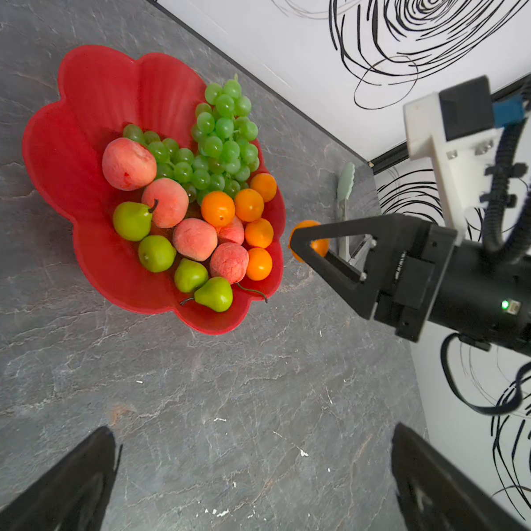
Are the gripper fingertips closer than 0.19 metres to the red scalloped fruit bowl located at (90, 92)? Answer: no
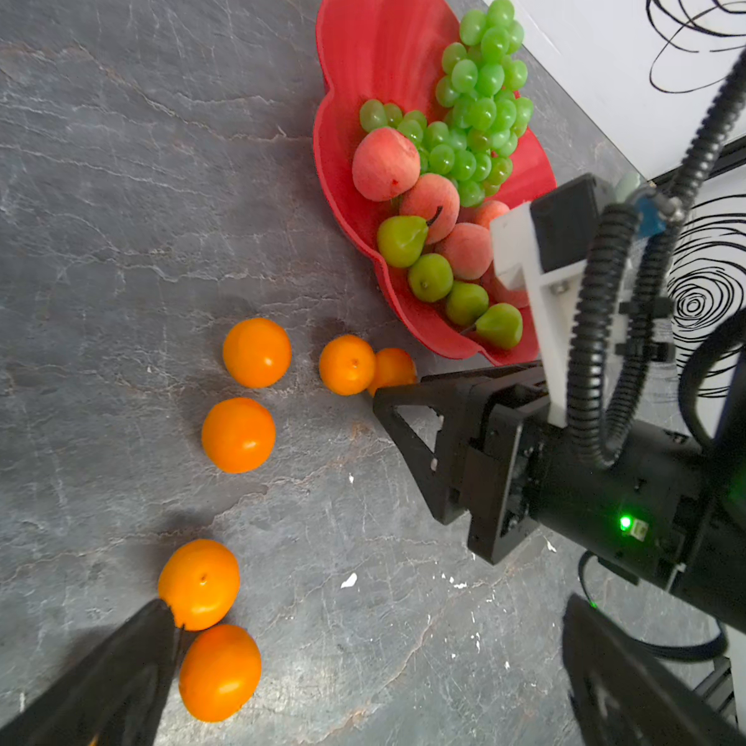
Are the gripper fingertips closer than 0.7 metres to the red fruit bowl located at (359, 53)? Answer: yes
